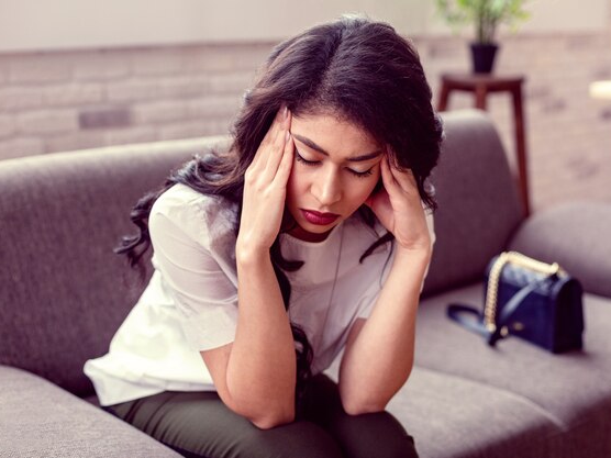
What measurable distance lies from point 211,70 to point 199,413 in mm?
1718

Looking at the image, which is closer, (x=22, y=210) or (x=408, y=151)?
(x=408, y=151)

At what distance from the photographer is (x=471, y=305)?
2.19 metres

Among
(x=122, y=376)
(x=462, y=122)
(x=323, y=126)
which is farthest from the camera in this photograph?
(x=462, y=122)

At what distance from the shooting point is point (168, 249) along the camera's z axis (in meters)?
1.32

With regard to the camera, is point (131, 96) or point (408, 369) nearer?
point (408, 369)

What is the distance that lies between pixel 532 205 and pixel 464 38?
3.23 ft

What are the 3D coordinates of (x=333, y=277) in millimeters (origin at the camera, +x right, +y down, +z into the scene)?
(48, 83, 1490)

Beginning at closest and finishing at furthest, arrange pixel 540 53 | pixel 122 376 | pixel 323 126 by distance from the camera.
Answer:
pixel 323 126
pixel 122 376
pixel 540 53

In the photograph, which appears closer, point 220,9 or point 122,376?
point 122,376

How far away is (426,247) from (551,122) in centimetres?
298

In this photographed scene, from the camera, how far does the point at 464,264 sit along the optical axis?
2320 mm

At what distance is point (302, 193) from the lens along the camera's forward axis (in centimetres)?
129

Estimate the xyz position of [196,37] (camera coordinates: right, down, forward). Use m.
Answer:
(-0.34, -0.60, 2.74)

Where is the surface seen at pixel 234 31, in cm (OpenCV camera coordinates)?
(-23, -65, 284)

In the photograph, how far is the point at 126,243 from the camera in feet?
5.15

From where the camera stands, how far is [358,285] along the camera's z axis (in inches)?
59.6

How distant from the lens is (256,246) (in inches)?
50.4

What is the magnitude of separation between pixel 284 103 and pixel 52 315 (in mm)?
674

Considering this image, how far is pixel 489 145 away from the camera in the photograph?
95.8 inches

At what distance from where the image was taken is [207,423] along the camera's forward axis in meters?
1.34

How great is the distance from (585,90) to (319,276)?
325cm

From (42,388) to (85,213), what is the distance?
38 centimetres
